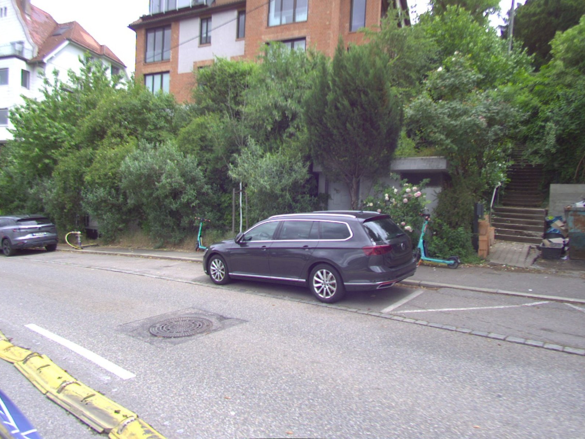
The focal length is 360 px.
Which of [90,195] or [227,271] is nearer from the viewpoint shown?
[227,271]

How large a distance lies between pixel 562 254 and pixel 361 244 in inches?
285

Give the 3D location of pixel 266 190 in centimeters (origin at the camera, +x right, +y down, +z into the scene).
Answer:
(-71, -78, 995)

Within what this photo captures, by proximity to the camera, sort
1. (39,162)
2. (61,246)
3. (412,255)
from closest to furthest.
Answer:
1. (412,255)
2. (61,246)
3. (39,162)

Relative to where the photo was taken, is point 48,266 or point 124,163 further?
point 124,163

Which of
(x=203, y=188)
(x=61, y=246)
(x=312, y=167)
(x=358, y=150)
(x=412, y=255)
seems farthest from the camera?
(x=61, y=246)

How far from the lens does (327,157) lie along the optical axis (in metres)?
9.50

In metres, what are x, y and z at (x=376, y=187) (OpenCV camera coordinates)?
(2.15, -0.79, 9.40)

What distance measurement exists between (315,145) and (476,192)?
4543mm

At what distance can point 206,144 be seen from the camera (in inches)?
576

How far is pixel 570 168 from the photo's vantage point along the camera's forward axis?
1276cm

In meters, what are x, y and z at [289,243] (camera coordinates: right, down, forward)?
(-0.05, 0.43, 6.57)

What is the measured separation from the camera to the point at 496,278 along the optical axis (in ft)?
23.0

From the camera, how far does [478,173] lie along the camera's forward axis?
9749 mm

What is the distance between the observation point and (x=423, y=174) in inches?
396

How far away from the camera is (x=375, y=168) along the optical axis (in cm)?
930

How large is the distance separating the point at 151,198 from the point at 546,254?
1278cm

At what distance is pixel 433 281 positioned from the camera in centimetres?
694

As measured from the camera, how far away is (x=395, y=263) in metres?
5.87

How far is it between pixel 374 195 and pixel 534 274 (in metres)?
4.58

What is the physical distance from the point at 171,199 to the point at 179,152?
221 centimetres

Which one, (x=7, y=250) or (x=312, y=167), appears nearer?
(x=312, y=167)

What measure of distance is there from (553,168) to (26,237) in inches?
801
